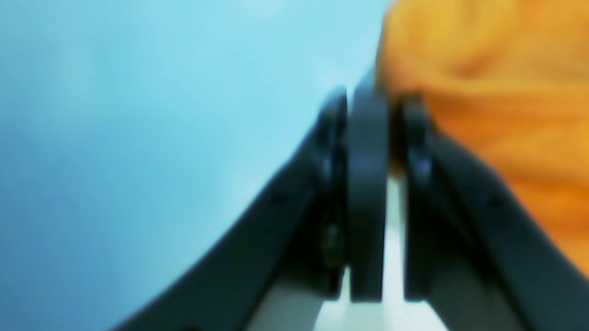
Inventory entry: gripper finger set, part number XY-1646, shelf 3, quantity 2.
### What's the depth of the point at (x=569, y=51) in this frame? Reply in plain English.
It's roughly 147 millimeters from the lens.

### Depth of pixel (x=245, y=171) from the viewer? Reply in plain English.
179 millimeters from the camera.

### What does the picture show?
It shows a blurry view of a dark gripper at the edge of an orange, cloth-like material against a pale blue background.

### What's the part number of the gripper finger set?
XY-1646

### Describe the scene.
A dark gripper reaches up from the bottom of a blurry close-up view, with its tips by a bunched orange material that looks like cloth. The orange material fills much of the right side. Behind them is a plain, pale blue surface.

### Length of the straight line joining pixel (x=95, y=136) and the point at (x=569, y=51)? Reply in plain English.
Somewhere around 166 millimeters.

